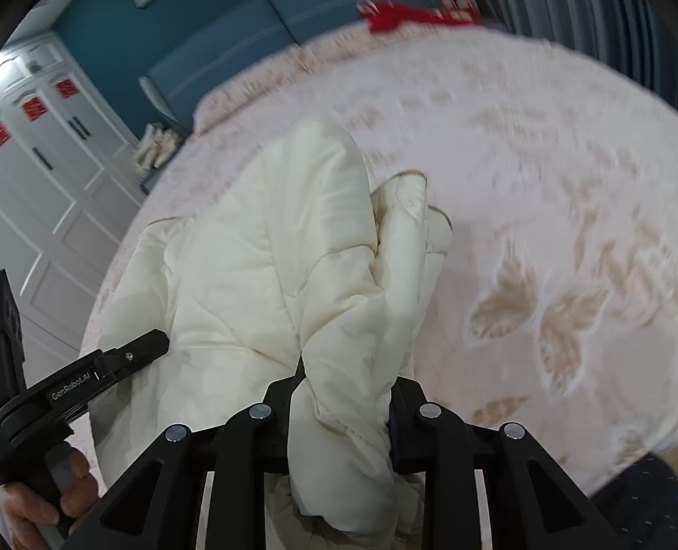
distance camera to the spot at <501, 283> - 200 mm
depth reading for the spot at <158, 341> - 158 mm
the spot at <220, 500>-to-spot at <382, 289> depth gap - 66 mm
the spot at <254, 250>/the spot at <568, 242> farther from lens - the spot at <568, 242>
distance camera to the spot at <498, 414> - 147 mm
